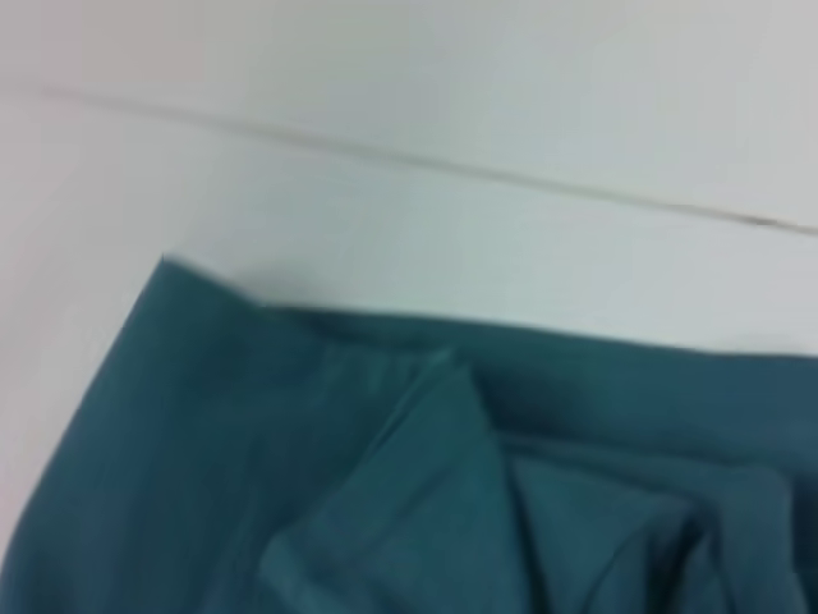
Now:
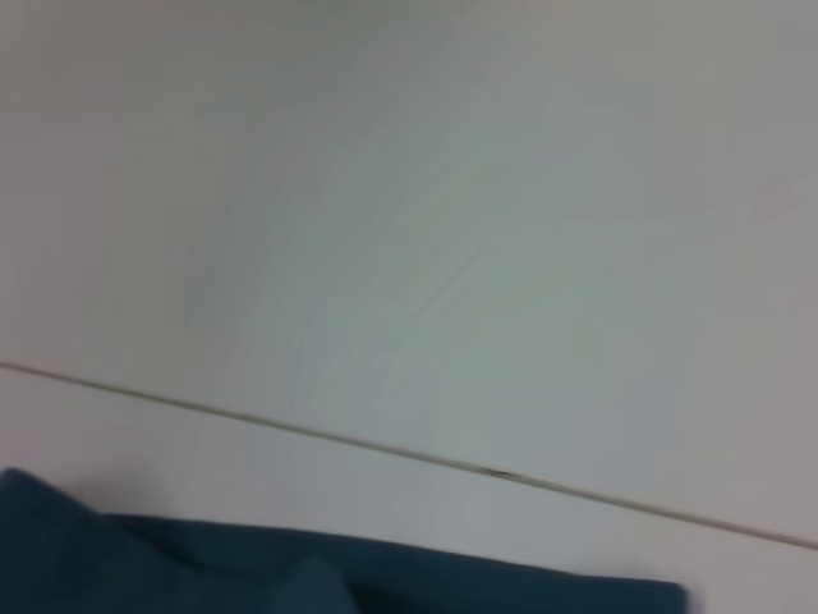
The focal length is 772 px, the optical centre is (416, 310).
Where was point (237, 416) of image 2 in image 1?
[483, 172]
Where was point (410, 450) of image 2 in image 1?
[664, 201]
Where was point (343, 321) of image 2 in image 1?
[585, 77]
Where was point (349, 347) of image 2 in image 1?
[593, 102]
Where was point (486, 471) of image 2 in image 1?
[748, 220]
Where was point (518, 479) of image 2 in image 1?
[785, 227]
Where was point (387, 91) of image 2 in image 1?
out of view
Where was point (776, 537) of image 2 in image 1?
out of view
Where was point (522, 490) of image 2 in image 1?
[789, 238]
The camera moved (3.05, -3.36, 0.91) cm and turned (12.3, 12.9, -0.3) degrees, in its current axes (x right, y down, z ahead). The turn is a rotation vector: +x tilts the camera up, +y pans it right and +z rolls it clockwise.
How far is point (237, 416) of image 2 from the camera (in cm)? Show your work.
In image 1: (483, 172)
Lens distortion: small
Corrected for the turn = (483, 172) rotated by (-12.3, -12.9, 0.3) degrees = (308, 339)
Parallax in y = 339 - 416 = -77 px
Pixels from centre = 339 - 310 = 29 px
Depth = (focal length * move down - pixels from centre * move ahead) / parallax = (772 * (-3.36) - 29 * 0.91) / (-77) = (-2593.92 - 26.39) / (-77) = -2620.31 / (-77) = 34.0 cm
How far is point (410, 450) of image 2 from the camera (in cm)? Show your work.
In image 1: (664, 201)
Lens distortion: small
Corrected for the turn = (664, 201) rotated by (-12.3, -12.9, 0.3) degrees = (481, 370)
Parallax in y = 370 - 450 = -80 px
Pixels from centre = 370 - 310 = 60 px
Depth = (focal length * move down - pixels from centre * move ahead) / parallax = (772 * (-3.36) - 60 * 0.91) / (-80) = (-2593.92 - 54.6) / (-80) = -2648.52 / (-80) = 33.1 cm
